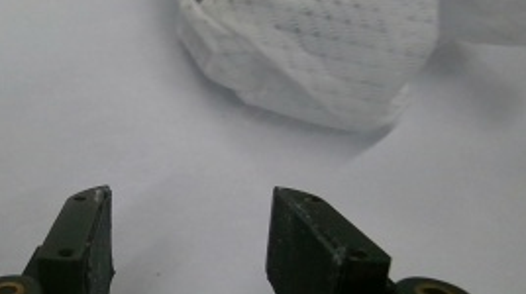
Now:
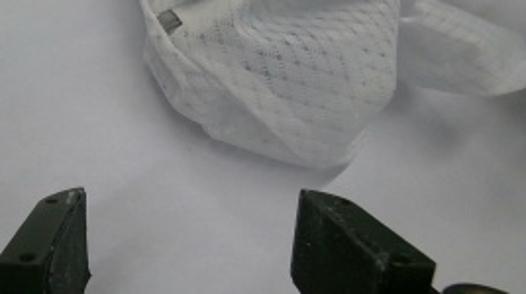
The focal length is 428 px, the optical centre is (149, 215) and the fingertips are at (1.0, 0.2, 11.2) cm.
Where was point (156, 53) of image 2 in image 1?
[187, 24]
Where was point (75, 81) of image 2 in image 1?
[112, 58]
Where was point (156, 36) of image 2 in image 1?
[186, 6]
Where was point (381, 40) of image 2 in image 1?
out of view
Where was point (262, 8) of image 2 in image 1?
out of view
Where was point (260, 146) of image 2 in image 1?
[295, 109]
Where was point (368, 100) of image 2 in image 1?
[407, 53]
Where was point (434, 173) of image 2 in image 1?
[493, 133]
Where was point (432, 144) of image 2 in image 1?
[490, 105]
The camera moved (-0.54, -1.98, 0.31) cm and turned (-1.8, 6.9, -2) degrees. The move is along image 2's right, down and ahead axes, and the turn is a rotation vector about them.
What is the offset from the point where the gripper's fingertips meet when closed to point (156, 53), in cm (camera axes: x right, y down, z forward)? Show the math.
Match in image 1: (187, 24)
Lens distortion: small
With the camera's turn undone = (187, 24) rotated by (1.8, -6.9, 2) degrees = (142, 9)
Parallax in y = 9 - 53 = -44 px
Pixels from centre = 9 - 215 = -206 px
Depth = (focal length * move down - pixels from centre * move ahead) / parallax = (428 * (-1.98) - (-206) * 0.31) / (-44) = (-847.44 - (-63.86)) / (-44) = -783.58 / (-44) = 17.8 cm
Right of the camera = (x - centre x) * depth / focal length = (156 - 149) * 17.8 / 428 = 0.3 cm
Down from the camera = (y - centre y) * depth / focal length = (53 - 215) * 17.8 / 428 = -6.7 cm
Offset = (right, down, depth) - fingertips = (0.3, -6.7, 17.8) - (1.0, 0.2, 11.2) = (-0.7, -6.9, 6.6) cm
Is that point where the fingertips would close? no
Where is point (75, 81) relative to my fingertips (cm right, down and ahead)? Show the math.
Match in image 1: (112, 58)
Lens distortion: small
With the camera's turn undone = (112, 58) rotated by (1.8, -6.9, 2) degrees = (64, 38)
Parallax in y = 38 - 81 = -43 px
Pixels from centre = 38 - 215 = -177 px
Depth = (focal length * move down - pixels from centre * move ahead) / parallax = (428 * (-1.98) - (-177) * 0.31) / (-43) = (-847.44 - (-54.87)) / (-43) = -792.57 / (-43) = 18.4 cm
Right of the camera = (x - centre x) * depth / focal length = (75 - 149) * 18.4 / 428 = -3.2 cm
Down from the camera = (y - centre y) * depth / focal length = (81 - 215) * 18.4 / 428 = -5.8 cm
Offset = (right, down, depth) - fingertips = (-3.2, -5.8, 18.4) - (1.0, 0.2, 11.2) = (-4.2, -6.0, 7.2) cm
Is that point where the fingertips would close? no
